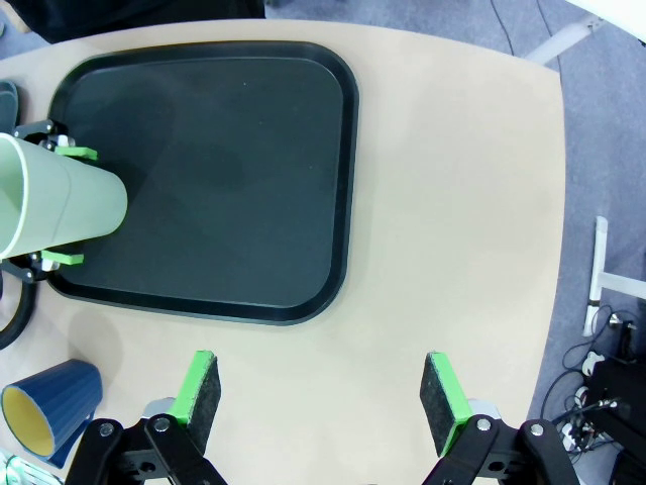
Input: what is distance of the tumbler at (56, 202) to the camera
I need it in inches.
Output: Around 8.0 inches.
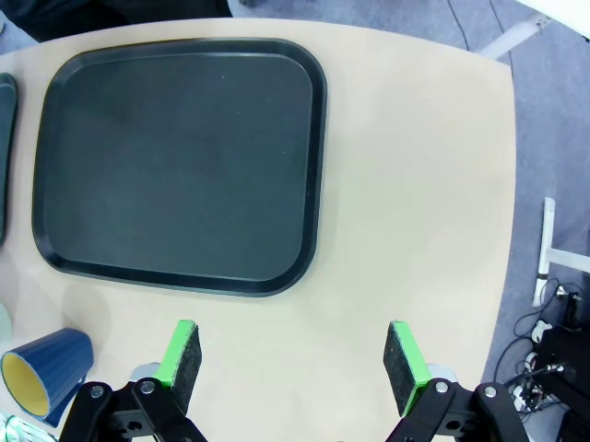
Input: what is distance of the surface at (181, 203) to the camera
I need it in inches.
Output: Around 13.1 inches.
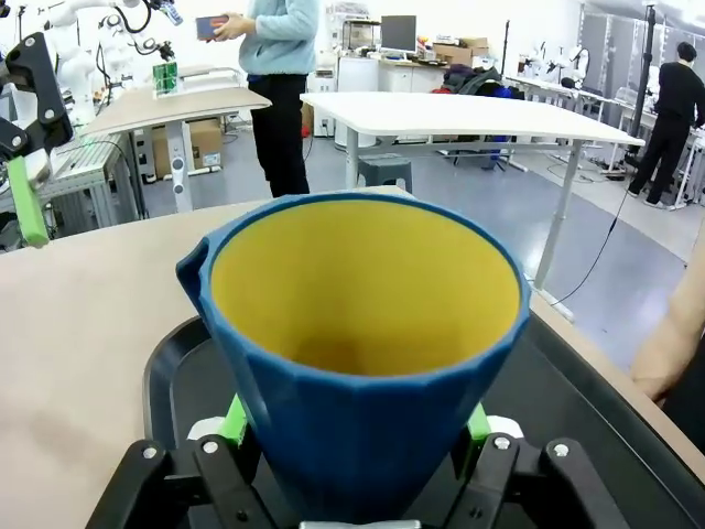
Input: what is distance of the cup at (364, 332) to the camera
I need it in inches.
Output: Around 5.4 inches.
